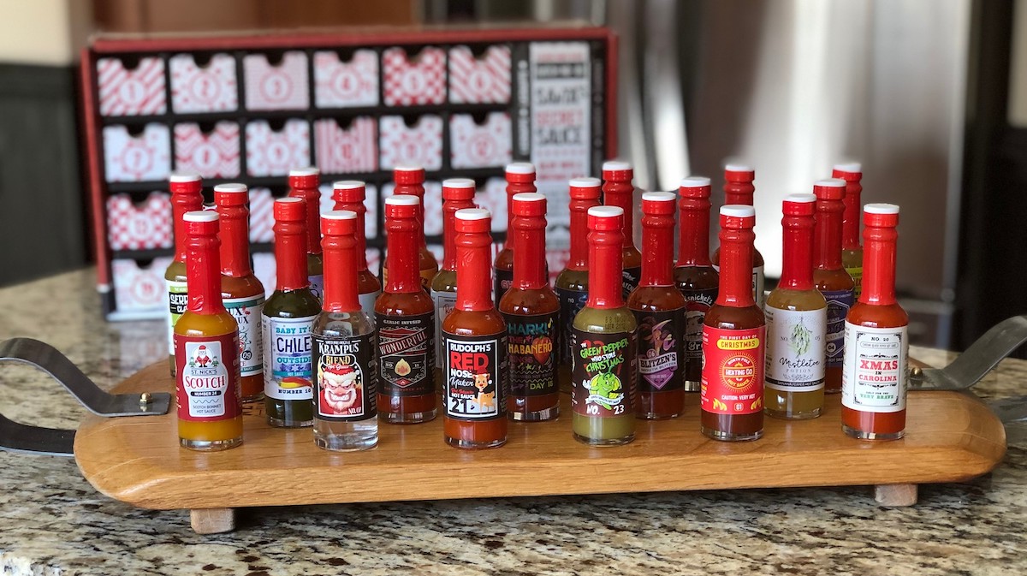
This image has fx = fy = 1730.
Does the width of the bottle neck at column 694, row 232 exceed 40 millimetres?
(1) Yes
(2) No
(2) No
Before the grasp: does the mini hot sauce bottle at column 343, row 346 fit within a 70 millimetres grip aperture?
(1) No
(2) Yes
(2) Yes
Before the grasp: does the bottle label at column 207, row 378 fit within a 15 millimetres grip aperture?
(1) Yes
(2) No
(2) No
